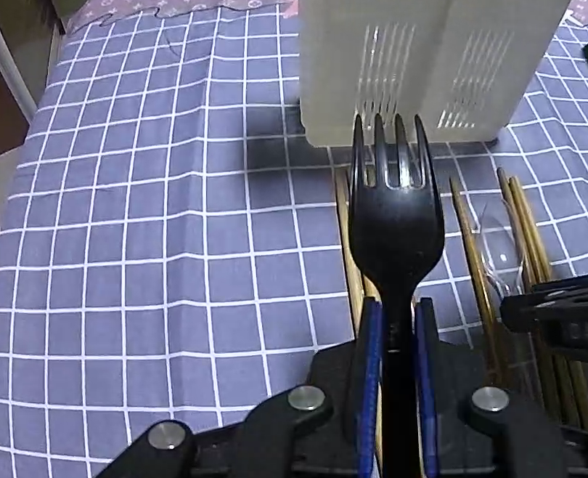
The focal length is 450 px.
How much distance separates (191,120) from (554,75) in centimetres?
29.8

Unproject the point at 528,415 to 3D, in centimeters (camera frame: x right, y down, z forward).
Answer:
(3.9, 3.2, 6.6)

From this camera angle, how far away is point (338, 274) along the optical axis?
24.1 cm

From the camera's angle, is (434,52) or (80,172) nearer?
(434,52)

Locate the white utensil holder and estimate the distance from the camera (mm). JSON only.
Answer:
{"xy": [436, 10], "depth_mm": 182}

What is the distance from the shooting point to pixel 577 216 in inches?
9.76

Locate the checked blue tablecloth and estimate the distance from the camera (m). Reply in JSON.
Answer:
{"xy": [123, 177], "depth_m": 0.279}

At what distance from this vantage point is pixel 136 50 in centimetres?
34.1

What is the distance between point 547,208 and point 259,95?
21.2 cm

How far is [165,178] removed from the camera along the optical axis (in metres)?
0.276

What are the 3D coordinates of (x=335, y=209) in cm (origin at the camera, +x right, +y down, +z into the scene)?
(2.4, -1.7, 26.0)

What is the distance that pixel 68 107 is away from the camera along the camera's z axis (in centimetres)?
31.4

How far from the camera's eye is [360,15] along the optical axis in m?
0.188

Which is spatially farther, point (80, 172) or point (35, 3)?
point (35, 3)

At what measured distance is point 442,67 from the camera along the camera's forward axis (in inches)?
8.54

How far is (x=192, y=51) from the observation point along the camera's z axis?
33.4 centimetres

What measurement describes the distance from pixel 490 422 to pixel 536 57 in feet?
0.714

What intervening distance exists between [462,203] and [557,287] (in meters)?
0.091

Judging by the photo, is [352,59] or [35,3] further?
[35,3]
